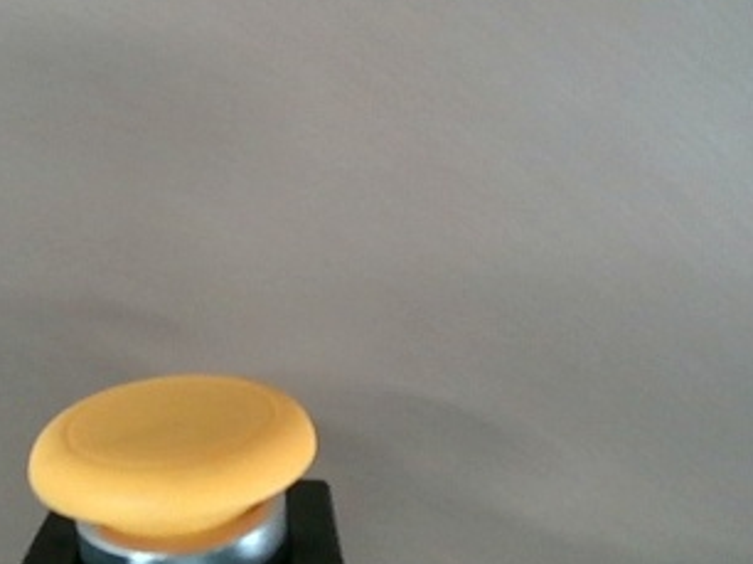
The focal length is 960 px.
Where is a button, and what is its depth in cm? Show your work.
Position in the image: (173, 464)
Edges: (30, 463), (311, 463)
Size in pixels = 311 - 30 = 281 px
Actual size ≈ 3.6 cm
Depth = focal length · actual size / size in pixels = 960 · 3.6 / 281 = 12.3 cm
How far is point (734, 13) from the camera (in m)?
0.170
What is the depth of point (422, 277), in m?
0.179
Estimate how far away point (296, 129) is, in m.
0.178
